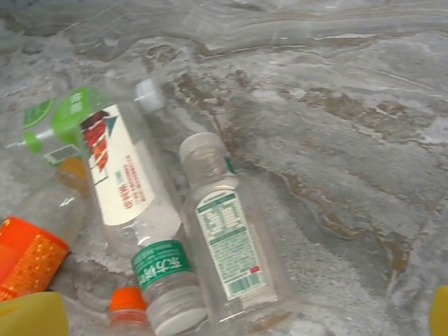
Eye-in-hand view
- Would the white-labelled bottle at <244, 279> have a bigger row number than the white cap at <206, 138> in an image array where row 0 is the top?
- yes
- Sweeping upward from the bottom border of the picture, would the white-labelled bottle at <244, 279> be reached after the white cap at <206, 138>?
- no
